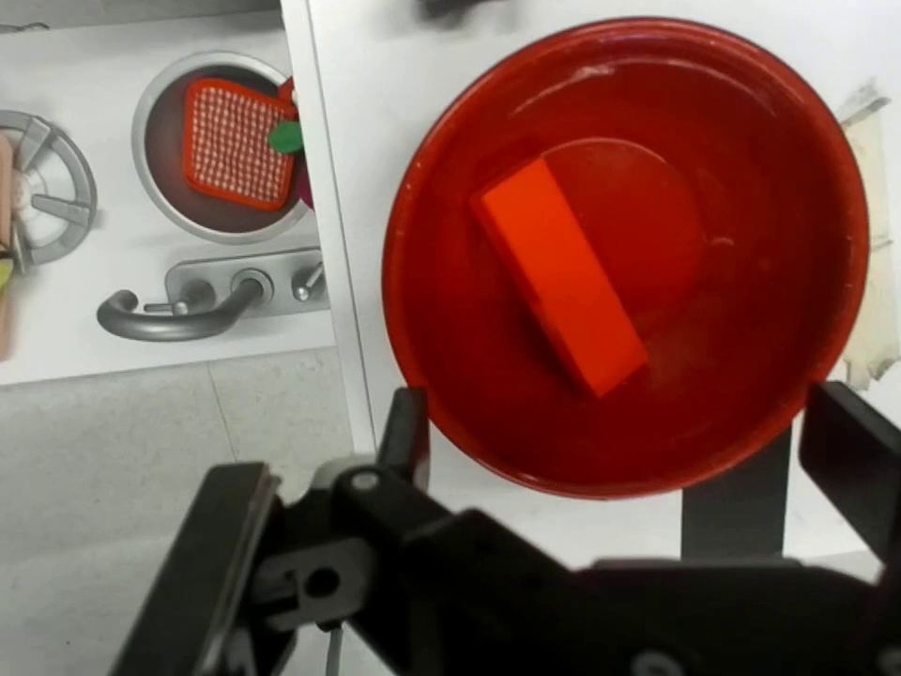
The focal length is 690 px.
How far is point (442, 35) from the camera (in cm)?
24.4
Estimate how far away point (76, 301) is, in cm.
63.4
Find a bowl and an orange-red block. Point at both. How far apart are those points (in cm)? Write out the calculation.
Bowl: at (740, 281), depth ≈ 25.2 cm
Orange-red block: at (566, 276), depth ≈ 24.2 cm
Offset in the image plane ≈ 6.4 cm
Depth offset = 25.2 − 24.2 = 1.0 cm
Total distance = √(offset in the image plane² + depth offset²) = √(6.4² + 1.0²) = 6.5 cm
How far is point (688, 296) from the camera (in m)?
0.265
